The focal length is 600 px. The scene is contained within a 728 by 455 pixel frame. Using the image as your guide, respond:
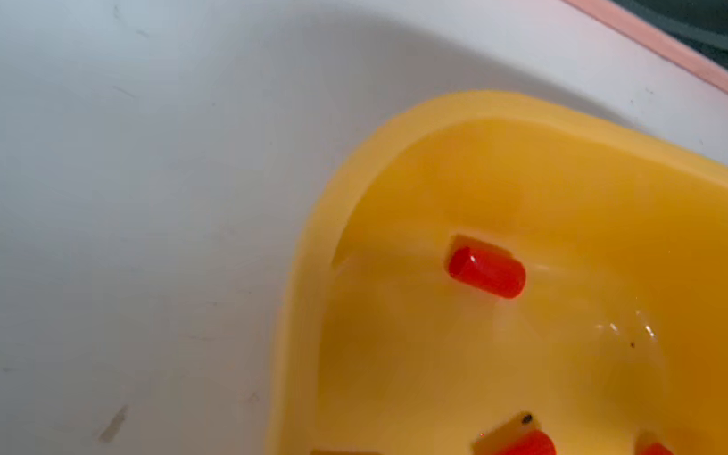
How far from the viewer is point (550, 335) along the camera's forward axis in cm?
18.1

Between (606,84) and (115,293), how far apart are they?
17.6 cm

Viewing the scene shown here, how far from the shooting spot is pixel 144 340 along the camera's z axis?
15.0 centimetres

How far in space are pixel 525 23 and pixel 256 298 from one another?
0.428 ft

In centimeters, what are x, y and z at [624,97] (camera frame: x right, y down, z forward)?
(10.1, -4.7, 22.3)

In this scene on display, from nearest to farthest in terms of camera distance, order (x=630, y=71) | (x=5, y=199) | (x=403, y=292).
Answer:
(x=5, y=199)
(x=403, y=292)
(x=630, y=71)

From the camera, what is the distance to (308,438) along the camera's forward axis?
10.0 centimetres

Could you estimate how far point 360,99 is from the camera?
0.18m

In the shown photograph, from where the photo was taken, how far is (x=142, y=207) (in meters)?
0.16

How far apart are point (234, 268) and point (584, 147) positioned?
0.09 meters

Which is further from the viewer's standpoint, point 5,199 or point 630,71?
point 630,71

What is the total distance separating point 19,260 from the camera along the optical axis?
0.15 meters

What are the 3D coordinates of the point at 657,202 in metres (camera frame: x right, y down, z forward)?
(0.081, -0.007, 0.155)

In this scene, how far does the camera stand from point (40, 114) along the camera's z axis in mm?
155

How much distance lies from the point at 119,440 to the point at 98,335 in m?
0.02

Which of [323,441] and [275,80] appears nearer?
[323,441]

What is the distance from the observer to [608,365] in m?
0.19

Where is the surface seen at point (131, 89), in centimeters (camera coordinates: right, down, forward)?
(-5.4, -3.0, 16.3)

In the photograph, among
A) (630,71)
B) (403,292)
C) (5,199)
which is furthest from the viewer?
(630,71)

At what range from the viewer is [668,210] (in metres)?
0.16

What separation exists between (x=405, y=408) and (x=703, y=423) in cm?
10.1

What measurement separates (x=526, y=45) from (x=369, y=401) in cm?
12.9

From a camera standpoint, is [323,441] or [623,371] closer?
[323,441]
